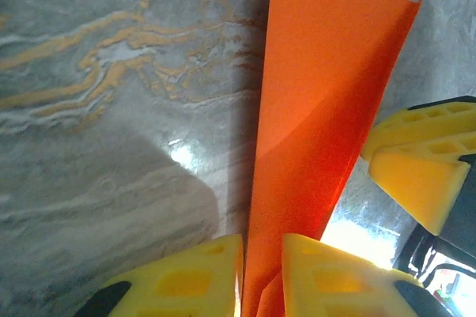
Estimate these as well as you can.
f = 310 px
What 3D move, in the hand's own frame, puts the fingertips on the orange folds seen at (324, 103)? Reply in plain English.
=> The gripper-frame move from the fingertips to the orange folds seen at (324, 103) is 0.9 inches to the right, 1.3 inches up and 1.5 inches forward.
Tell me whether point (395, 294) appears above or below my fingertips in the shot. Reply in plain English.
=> Point (395, 294) appears below the fingertips in the shot.
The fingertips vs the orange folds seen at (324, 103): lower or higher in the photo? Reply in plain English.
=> In the photo, the fingertips appear lower than the orange folds seen at (324, 103).
